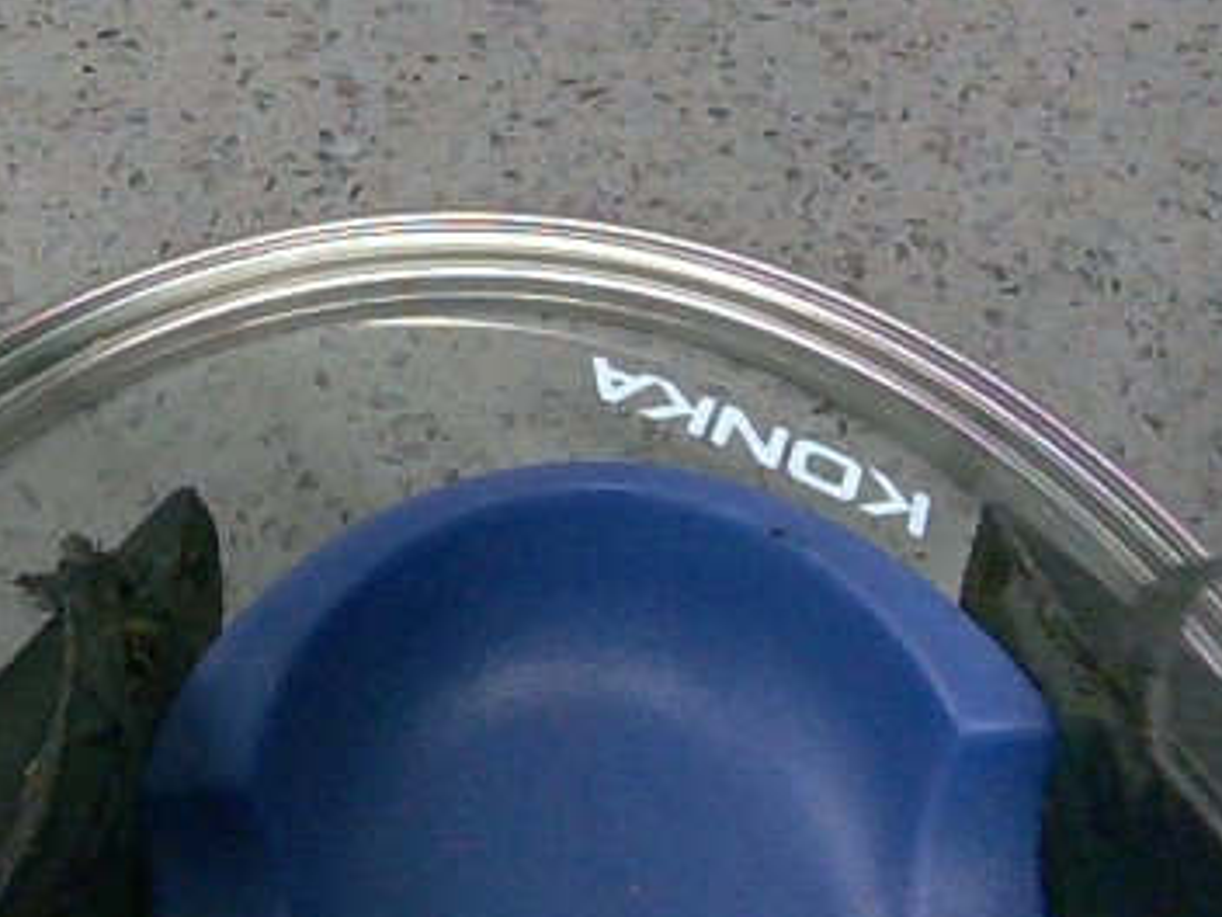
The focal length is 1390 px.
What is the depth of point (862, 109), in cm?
18.4
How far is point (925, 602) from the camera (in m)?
0.087
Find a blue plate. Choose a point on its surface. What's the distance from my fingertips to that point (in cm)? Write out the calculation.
Where the fingertips would meet: pixel (598, 549), depth ≈ 10.2 cm
Blue plate: pixel (591, 786), depth ≈ 8.5 cm
Forward = object depth - fingertip depth = 8.5 - 10.2 = -1.7 cm
Right of the fingertips ≈ -0.2 cm
Down from the fingertips ≈ 1.2 cm
Straight-line distance = √(forward² + right² + down²) = √((-1.7)² + (-0.2)² + 1.2²) = 2.1 cm
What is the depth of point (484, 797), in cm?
8.5
